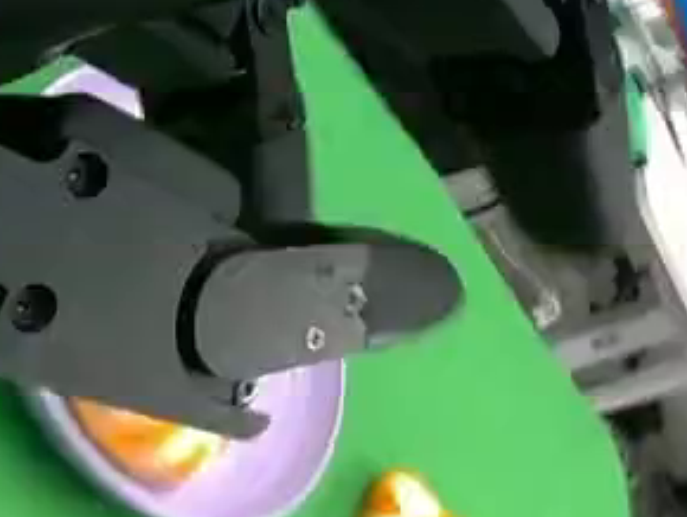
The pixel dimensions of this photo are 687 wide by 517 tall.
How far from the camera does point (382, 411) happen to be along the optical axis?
529mm

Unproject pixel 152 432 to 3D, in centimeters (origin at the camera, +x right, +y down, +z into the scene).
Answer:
(-6.6, 6.1, 35.1)

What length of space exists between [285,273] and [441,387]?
49.4cm

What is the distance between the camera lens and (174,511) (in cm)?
35.1

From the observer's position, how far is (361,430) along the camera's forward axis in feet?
1.658

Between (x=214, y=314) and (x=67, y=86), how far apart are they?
10.83 inches

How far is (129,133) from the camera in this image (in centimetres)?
10.3

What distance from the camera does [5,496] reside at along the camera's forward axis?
0.316m

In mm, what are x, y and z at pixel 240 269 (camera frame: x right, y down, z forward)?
(-12, 1, 111)

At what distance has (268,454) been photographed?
0.416m

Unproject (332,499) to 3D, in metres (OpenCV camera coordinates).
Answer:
(-0.004, 0.114, 0.463)

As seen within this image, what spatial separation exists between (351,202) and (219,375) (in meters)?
0.471

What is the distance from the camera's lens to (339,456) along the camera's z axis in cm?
48.1

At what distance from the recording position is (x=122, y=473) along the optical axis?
345mm

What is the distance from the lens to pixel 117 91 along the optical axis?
1.302ft
